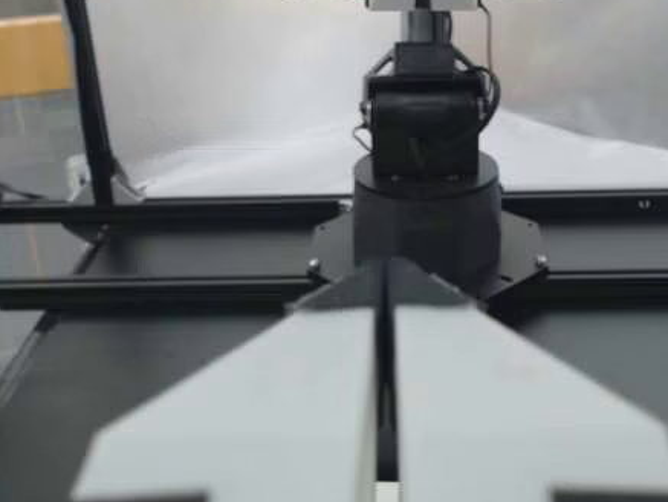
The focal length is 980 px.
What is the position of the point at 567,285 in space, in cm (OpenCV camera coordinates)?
(19.5, 2.9, 80.4)

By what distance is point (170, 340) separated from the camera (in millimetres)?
775

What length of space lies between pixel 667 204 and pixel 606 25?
278mm

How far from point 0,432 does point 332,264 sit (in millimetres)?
283

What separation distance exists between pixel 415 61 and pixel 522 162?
1.465ft

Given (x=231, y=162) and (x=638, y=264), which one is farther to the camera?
(x=231, y=162)

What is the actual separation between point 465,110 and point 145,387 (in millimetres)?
306

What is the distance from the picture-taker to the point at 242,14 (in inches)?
43.51

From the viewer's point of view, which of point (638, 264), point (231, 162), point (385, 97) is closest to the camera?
point (385, 97)

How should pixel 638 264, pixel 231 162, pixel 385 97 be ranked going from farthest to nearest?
pixel 231 162 > pixel 638 264 > pixel 385 97

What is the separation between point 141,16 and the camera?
3.514 feet

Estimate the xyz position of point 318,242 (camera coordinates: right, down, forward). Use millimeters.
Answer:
(-13, -7, 841)

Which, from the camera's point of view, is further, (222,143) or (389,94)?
(222,143)

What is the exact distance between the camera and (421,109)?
0.698 m

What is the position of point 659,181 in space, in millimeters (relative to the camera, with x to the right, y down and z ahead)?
(354, -76, 1051)

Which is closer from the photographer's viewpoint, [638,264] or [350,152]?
[638,264]

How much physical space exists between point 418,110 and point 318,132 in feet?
1.641

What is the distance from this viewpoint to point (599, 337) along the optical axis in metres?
0.747

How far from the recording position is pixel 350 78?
117.4 centimetres

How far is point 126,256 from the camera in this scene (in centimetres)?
92.7

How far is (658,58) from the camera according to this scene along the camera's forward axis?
1.128 metres

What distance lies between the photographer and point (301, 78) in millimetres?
1156

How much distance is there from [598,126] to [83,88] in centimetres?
61.5
